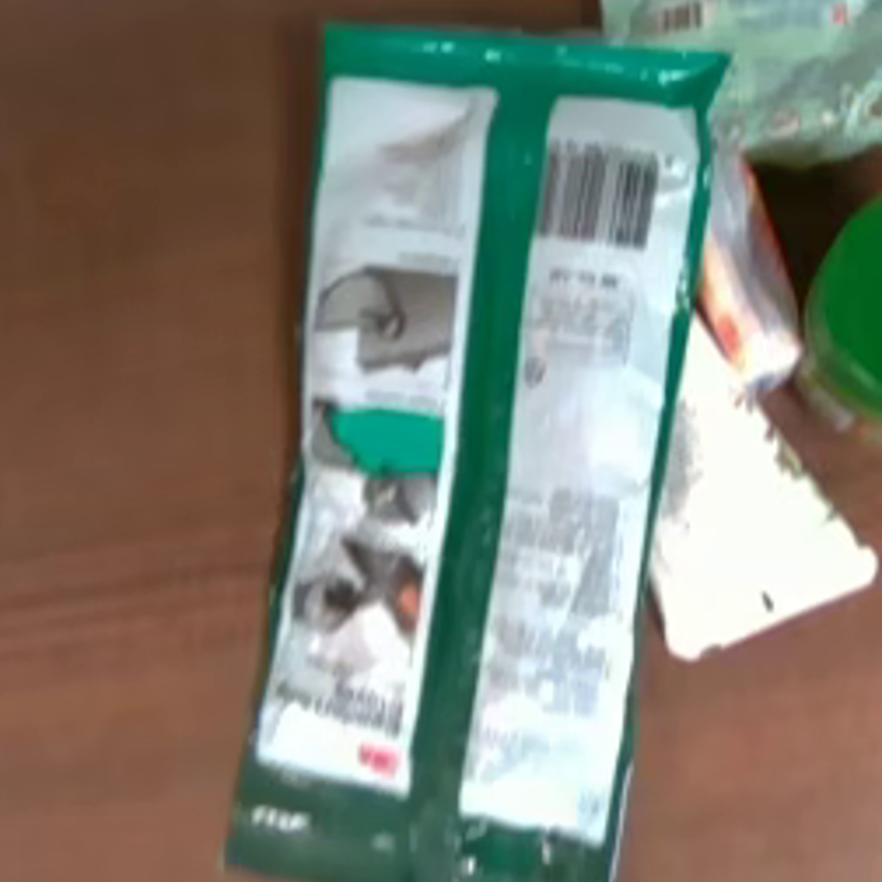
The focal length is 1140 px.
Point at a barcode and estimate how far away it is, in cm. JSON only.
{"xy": [600, 190], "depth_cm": 35.9}
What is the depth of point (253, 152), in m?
0.453
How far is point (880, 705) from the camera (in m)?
0.381
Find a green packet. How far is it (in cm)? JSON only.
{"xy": [512, 162], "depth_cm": 36.9}
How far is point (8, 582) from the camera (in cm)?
43.6
